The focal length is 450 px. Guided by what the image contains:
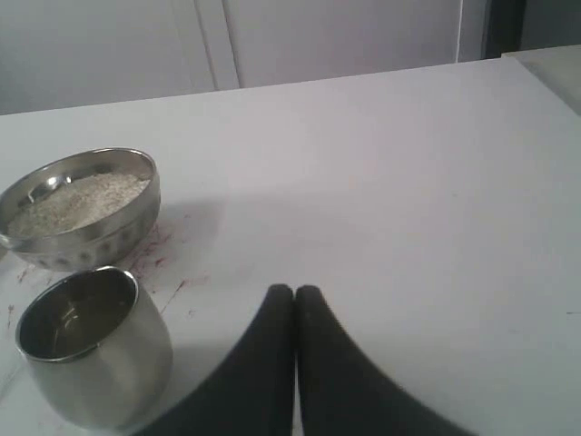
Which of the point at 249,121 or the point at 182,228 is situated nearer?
the point at 182,228

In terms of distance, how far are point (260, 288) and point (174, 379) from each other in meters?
0.09

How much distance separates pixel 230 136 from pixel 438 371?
1.315 feet

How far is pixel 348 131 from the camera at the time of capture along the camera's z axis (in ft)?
1.83

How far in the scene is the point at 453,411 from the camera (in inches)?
10.02

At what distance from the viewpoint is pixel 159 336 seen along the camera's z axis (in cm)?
26.5

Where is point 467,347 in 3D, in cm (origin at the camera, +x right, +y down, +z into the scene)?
(11.3, 9.5, 28.8)

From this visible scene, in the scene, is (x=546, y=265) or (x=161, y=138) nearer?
(x=546, y=265)

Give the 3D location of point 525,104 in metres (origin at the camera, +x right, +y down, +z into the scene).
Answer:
(0.292, -0.117, 0.559)

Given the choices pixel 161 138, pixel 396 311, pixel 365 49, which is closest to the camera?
pixel 396 311

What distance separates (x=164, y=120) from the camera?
0.67 meters

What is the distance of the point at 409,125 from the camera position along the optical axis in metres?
0.55

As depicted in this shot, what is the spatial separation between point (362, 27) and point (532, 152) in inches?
28.65

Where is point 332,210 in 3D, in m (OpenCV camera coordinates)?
(0.041, 0.011, 0.425)

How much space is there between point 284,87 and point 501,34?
2.079ft

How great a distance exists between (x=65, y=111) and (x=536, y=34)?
959 millimetres

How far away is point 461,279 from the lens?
336 millimetres

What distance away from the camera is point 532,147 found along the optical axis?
478mm

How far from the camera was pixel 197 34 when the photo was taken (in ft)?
3.64

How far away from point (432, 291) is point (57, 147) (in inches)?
21.44

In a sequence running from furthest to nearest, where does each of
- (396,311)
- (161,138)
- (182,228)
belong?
(161,138) → (182,228) → (396,311)

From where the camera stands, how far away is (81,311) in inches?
10.75

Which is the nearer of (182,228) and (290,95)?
(182,228)
